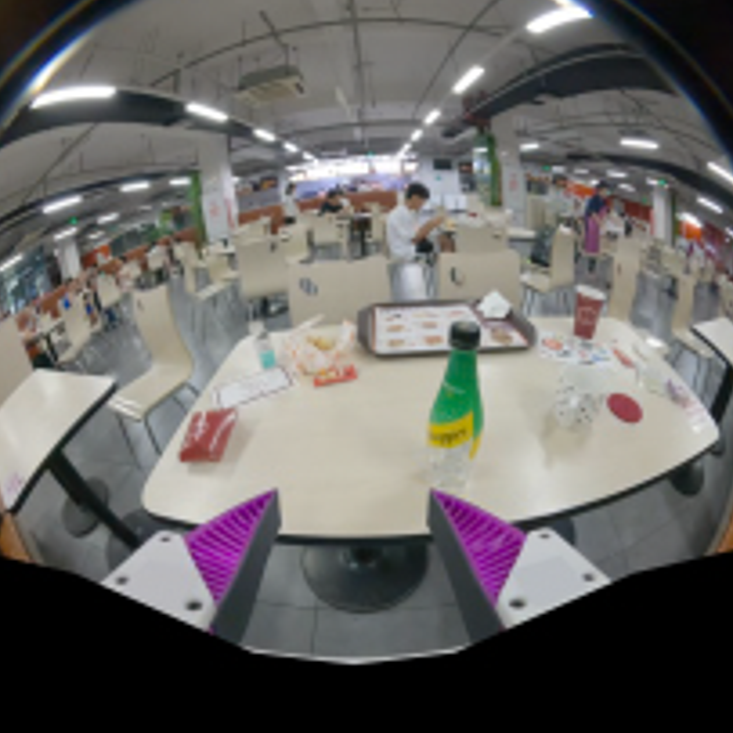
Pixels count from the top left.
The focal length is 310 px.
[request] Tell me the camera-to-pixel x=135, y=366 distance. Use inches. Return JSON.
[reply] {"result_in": 97.9}
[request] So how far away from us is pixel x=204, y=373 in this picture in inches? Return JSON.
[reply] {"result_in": 88.0}
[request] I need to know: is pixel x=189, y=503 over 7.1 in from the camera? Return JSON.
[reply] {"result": true}
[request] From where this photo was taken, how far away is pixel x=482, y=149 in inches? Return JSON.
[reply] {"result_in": 215.8}
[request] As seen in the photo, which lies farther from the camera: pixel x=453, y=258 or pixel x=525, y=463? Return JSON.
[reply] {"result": "pixel x=453, y=258"}
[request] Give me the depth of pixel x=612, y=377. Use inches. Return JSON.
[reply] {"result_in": 21.0}
